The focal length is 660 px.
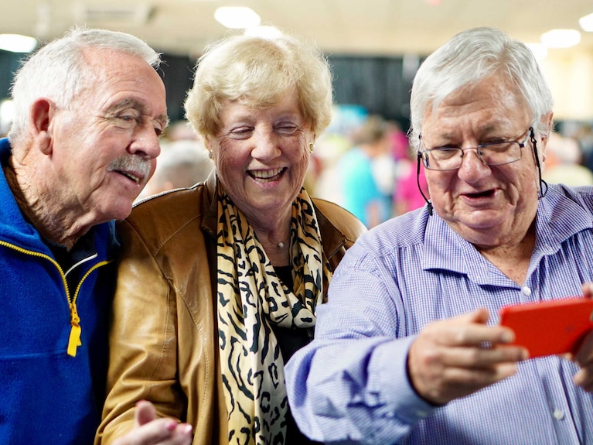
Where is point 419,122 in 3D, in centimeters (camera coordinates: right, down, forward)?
(29, -24, 156)

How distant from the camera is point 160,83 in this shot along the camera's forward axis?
176cm

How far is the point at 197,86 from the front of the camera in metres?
1.99

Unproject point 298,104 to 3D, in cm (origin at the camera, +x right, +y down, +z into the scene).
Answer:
(1, -35, 197)

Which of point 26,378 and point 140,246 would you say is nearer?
point 26,378

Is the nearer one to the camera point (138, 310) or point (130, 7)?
point (138, 310)

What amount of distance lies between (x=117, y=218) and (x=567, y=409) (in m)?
1.14

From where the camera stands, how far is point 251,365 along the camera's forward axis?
1.72 metres

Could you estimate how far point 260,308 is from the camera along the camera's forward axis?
1.83 m

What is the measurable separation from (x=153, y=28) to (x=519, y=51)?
9.68m

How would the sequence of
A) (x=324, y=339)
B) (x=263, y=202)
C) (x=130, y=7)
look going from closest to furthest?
(x=324, y=339) → (x=263, y=202) → (x=130, y=7)

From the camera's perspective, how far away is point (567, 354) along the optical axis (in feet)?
3.76

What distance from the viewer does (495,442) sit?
1.36m

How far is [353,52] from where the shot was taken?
11978mm

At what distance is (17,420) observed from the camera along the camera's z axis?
1.47 meters

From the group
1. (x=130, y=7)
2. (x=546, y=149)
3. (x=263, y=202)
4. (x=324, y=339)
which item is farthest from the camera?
(x=130, y=7)

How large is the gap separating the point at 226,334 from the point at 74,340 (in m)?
0.37

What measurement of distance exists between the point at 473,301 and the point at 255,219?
781 millimetres

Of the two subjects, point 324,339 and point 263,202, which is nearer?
point 324,339

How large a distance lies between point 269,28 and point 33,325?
155 cm

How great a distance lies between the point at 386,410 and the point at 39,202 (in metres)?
0.98

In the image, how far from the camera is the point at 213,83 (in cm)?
193

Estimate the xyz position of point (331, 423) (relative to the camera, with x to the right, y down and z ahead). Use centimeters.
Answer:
(7, 38, 123)
